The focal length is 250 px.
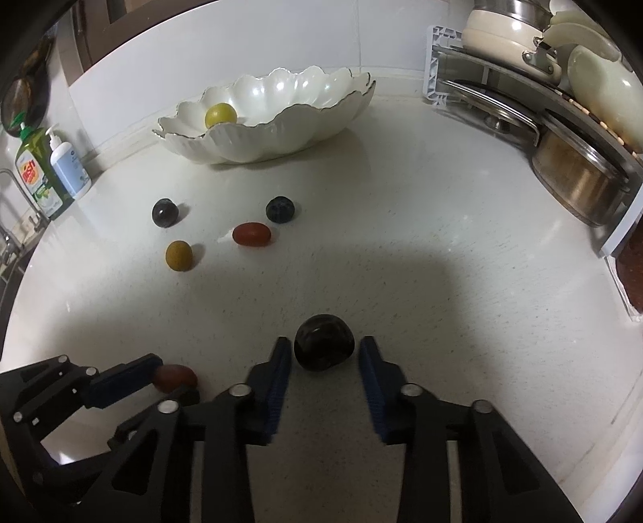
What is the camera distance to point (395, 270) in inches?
6.17

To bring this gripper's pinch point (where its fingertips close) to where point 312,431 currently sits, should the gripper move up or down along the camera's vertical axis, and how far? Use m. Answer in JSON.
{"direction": "down", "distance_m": 0.041}

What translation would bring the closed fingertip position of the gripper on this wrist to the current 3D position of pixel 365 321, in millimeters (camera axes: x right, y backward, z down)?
(22, -10, -11)

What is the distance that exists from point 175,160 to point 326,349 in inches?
13.72

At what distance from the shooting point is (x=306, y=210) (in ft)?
0.633

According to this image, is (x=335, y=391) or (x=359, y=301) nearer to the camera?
(x=335, y=391)

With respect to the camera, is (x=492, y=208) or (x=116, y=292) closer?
(x=116, y=292)

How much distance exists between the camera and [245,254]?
17.2cm

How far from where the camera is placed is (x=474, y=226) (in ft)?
0.576

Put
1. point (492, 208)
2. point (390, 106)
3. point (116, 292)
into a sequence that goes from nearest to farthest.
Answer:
point (116, 292) → point (492, 208) → point (390, 106)

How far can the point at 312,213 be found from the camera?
0.628 ft

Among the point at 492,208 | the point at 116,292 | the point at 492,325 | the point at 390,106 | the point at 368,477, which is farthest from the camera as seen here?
the point at 390,106

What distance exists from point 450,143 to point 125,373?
15.46 inches

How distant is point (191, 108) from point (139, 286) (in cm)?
29.5

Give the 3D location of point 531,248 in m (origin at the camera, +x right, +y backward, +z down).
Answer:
(0.181, -0.161, -0.024)

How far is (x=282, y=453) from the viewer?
100 millimetres

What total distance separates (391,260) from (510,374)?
0.361 ft

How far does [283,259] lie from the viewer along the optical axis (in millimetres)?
167

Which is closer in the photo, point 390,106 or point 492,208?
point 492,208

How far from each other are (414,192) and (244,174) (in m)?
0.170

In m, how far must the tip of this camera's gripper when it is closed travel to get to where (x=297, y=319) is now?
0.024

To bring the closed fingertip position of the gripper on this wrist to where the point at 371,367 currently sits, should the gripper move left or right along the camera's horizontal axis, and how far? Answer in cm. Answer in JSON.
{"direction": "right", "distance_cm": 1.7}

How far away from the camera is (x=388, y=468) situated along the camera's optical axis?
9.2 cm

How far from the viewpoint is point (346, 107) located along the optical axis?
19.0 cm

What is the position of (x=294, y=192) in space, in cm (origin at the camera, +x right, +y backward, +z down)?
(-2.7, -20.8, -7.4)

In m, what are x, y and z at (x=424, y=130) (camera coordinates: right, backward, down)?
(0.137, -0.281, -0.201)

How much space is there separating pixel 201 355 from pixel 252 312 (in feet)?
0.139
